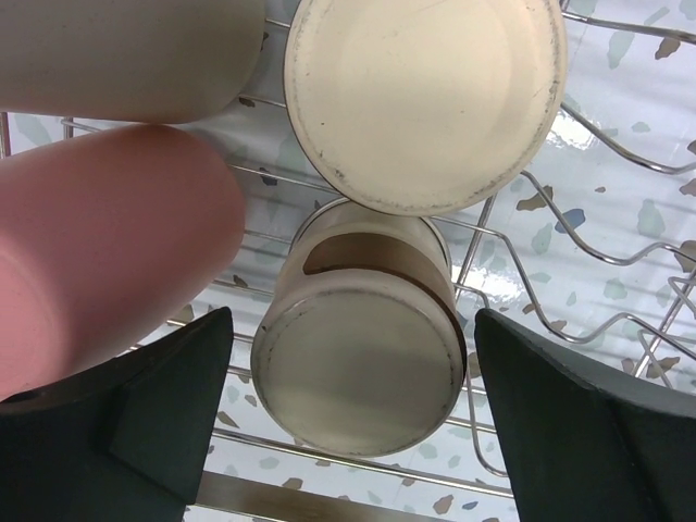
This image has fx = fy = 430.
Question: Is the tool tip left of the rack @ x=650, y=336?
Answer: yes

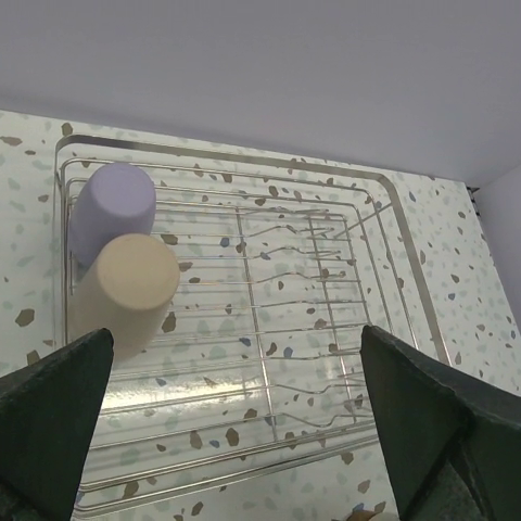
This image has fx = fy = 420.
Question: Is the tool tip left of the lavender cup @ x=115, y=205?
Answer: no

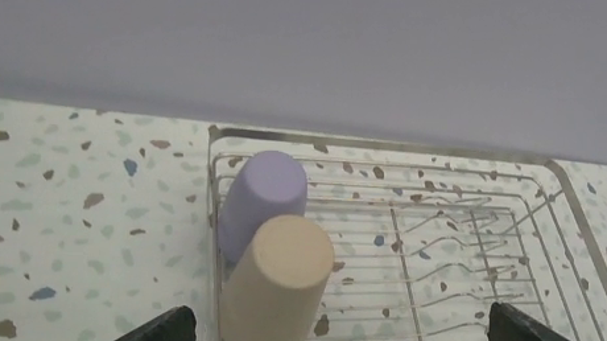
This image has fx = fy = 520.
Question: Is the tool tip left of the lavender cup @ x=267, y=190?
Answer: no

